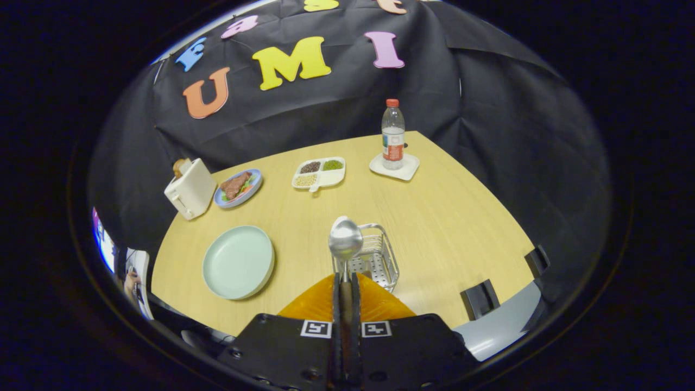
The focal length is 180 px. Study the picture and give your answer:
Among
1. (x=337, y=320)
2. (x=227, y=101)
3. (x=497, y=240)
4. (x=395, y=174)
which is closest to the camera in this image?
(x=337, y=320)

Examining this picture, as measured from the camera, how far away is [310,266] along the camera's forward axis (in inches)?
11.60

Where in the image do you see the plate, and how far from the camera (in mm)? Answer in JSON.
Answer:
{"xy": [239, 262], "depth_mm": 298}

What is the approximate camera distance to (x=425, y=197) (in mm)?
394

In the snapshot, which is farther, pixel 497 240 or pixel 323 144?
pixel 323 144

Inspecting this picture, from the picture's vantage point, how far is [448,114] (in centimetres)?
74.3

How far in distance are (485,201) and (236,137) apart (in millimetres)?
1083

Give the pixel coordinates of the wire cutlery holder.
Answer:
[375,255]

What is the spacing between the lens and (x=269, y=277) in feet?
0.900

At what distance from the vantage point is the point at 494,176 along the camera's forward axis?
0.666m

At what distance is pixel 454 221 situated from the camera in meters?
0.328

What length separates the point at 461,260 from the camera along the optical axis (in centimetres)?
25.5

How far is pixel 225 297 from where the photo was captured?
208 mm

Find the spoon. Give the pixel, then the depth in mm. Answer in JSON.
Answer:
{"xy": [345, 239], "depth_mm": 155}

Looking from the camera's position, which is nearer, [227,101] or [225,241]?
[225,241]

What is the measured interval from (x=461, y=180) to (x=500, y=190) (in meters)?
0.499

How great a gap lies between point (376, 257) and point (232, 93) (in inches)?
38.88

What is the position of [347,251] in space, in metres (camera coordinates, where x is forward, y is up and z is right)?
(0.152, -0.052, -0.004)

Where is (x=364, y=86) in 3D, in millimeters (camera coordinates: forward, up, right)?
(668, 629, 56)

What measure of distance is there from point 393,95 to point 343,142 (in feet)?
1.329
